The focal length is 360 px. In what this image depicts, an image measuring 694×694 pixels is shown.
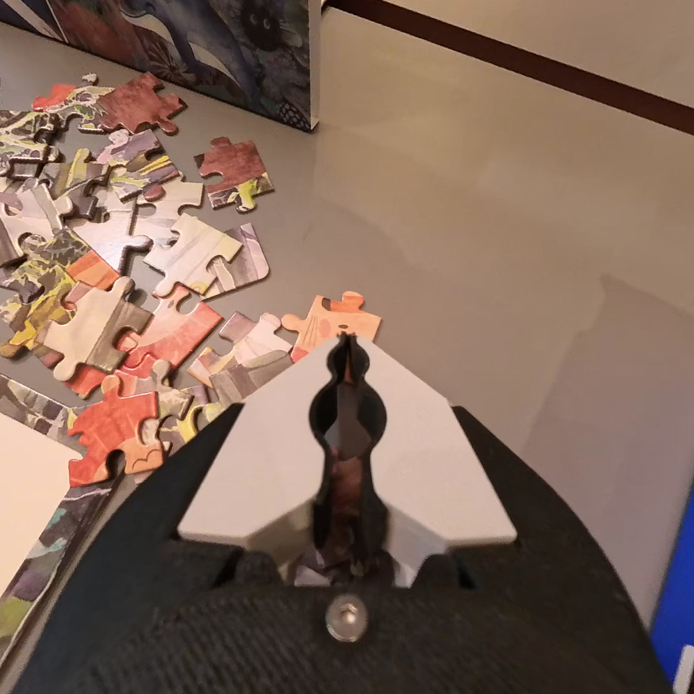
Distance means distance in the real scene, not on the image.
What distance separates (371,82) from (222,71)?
0.08m

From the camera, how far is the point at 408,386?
0.10 meters

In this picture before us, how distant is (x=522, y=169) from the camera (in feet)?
0.64

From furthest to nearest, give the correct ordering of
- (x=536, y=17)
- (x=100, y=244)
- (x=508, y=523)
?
(x=536, y=17) > (x=100, y=244) > (x=508, y=523)

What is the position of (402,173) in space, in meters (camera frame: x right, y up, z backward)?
(0.030, 0.089, -0.193)

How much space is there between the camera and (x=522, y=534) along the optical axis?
6.2 cm

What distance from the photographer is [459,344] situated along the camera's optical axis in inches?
6.31

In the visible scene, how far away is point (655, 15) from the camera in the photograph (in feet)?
0.78

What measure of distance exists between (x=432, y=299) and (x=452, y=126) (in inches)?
4.19

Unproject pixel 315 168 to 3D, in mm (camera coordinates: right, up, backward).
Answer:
(-16, 92, -193)

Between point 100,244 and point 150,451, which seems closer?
point 150,451

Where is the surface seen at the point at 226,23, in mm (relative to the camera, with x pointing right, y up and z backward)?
(-54, 145, -173)

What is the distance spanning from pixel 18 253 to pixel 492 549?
21.5 centimetres

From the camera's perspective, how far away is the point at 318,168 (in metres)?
0.19

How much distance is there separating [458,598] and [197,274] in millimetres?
160

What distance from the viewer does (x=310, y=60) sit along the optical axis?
171 millimetres

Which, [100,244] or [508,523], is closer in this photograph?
[508,523]

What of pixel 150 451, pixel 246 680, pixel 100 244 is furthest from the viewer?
pixel 100 244

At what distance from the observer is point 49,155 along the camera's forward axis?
0.19 metres

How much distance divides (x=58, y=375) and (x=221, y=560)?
5.28 inches

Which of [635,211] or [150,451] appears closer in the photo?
[150,451]

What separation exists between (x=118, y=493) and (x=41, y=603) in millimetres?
42

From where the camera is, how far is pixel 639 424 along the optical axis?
14.9 cm
